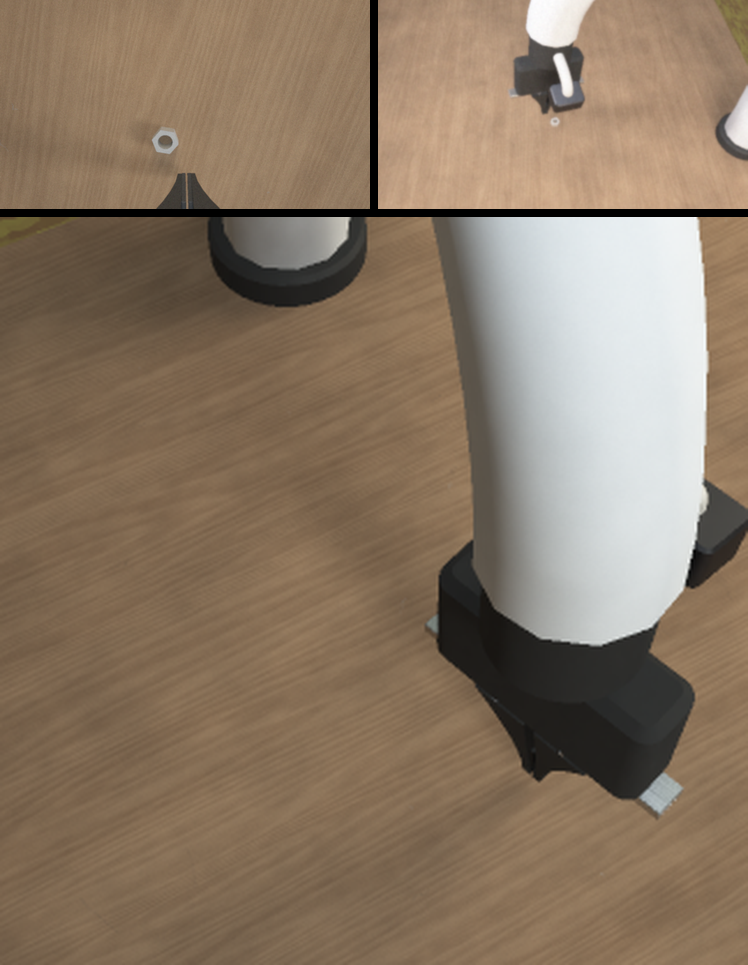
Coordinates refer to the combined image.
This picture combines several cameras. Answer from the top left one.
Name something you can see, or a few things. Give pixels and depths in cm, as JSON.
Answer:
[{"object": "nut", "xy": [164, 146], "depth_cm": 11.7}]

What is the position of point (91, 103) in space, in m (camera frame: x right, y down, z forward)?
(-0.052, -0.001, 0.115)

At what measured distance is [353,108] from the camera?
12.1cm

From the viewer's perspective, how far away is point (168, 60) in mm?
112

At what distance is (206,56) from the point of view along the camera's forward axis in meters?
0.112

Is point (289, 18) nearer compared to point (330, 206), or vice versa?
point (289, 18)

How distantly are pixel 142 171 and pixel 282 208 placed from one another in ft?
0.301

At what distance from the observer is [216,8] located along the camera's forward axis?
0.107 meters

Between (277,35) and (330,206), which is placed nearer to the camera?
(277,35)

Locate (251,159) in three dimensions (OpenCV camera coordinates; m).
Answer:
(0.040, 0.034, 0.125)

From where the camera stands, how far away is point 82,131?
0.387 feet

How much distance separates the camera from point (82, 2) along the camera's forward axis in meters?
0.105

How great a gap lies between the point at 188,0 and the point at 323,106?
96mm

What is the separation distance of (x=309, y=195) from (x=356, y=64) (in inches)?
3.31

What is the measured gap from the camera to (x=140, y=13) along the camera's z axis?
10.7 cm

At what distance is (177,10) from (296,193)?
13.1cm

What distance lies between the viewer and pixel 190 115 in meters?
0.118
